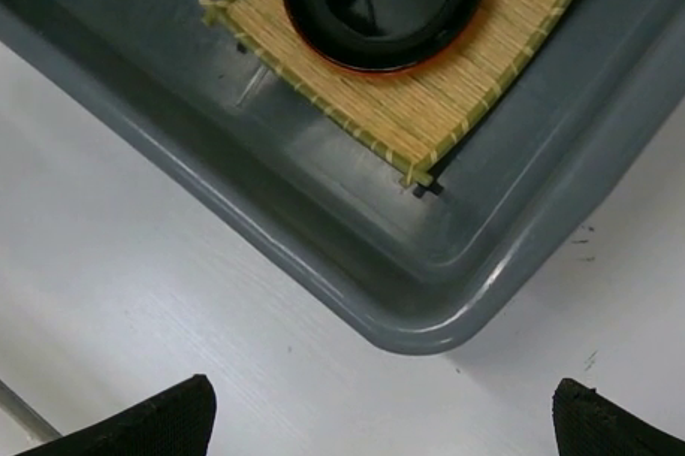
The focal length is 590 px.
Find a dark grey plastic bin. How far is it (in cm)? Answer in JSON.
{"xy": [416, 272], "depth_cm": 43.9}
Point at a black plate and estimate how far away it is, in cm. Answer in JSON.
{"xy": [377, 15], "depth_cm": 42.6}
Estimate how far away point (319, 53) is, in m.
0.419
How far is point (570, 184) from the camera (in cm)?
28.9
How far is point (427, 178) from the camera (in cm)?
40.8
